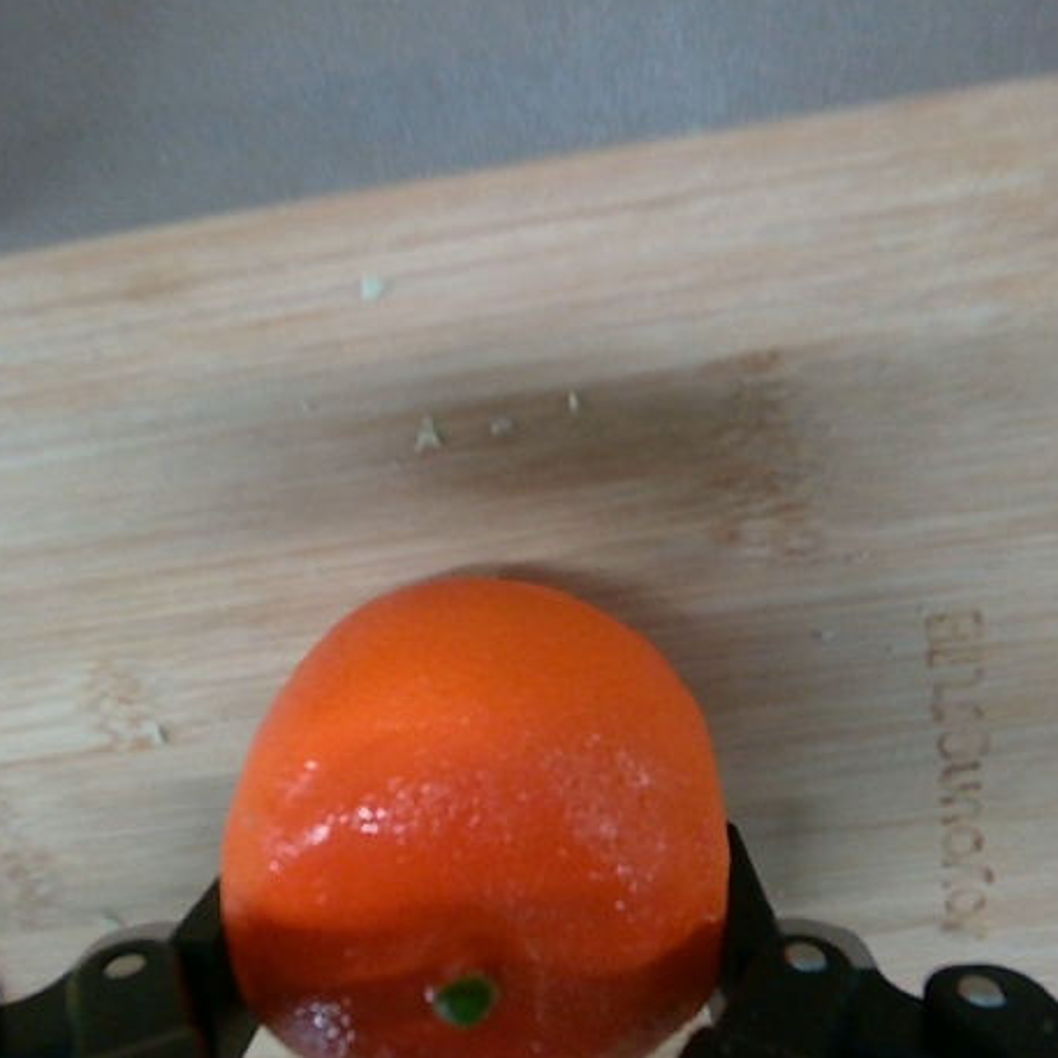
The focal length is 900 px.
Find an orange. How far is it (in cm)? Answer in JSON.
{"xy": [475, 871], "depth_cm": 10.9}
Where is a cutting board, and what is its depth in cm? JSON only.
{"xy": [753, 385], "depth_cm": 14.6}
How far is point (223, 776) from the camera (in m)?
0.17
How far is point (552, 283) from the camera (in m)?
0.14
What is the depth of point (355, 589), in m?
0.16
